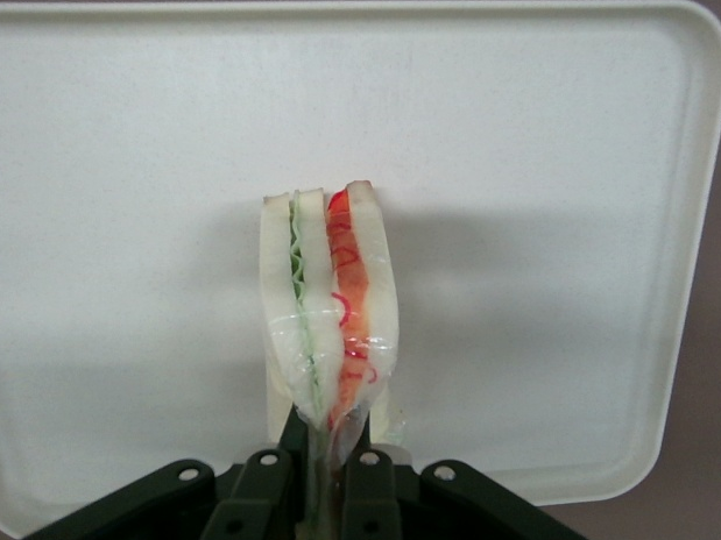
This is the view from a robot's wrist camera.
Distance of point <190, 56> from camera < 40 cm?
yes
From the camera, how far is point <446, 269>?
23.2 cm
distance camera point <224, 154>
21.0 cm
